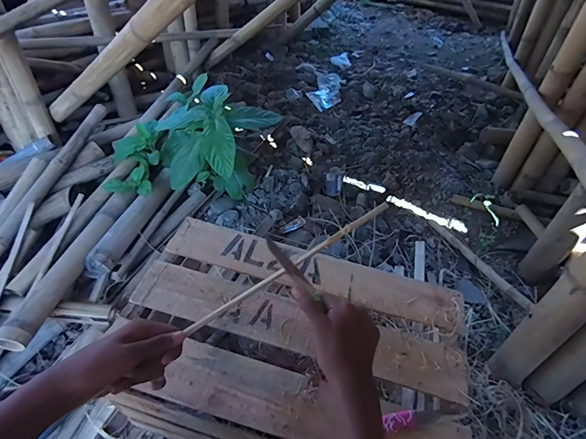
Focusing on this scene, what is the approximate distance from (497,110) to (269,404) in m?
2.148

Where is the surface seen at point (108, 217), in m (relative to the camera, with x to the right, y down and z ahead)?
(-0.580, -0.005, 1.083)

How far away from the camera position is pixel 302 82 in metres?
2.159

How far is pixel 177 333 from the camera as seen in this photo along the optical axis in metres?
0.388

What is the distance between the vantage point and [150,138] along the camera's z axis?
49.38 inches

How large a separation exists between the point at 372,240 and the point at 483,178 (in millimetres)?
689

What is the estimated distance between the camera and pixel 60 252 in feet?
3.265

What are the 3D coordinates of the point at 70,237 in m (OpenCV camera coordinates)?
(-0.665, 0.053, 1.028)

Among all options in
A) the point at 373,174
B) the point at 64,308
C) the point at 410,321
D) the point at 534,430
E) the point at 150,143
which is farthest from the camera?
the point at 373,174

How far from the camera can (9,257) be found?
3.120 feet

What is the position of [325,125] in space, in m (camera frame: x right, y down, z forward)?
(0.174, -0.497, 1.821)

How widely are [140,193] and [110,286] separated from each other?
334mm

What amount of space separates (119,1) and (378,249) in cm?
187.2

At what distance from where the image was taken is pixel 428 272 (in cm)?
121.2

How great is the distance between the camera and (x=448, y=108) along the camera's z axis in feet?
6.549

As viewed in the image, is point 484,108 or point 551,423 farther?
point 484,108

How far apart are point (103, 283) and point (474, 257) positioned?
4.036 feet

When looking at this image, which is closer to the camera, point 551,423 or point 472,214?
point 551,423

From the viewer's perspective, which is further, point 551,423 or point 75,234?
point 75,234

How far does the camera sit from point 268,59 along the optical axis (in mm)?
2332

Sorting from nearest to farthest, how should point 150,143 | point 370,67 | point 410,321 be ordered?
point 410,321 → point 150,143 → point 370,67

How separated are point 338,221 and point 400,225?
25.4 centimetres

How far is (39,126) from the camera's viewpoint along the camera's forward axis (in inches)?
48.24
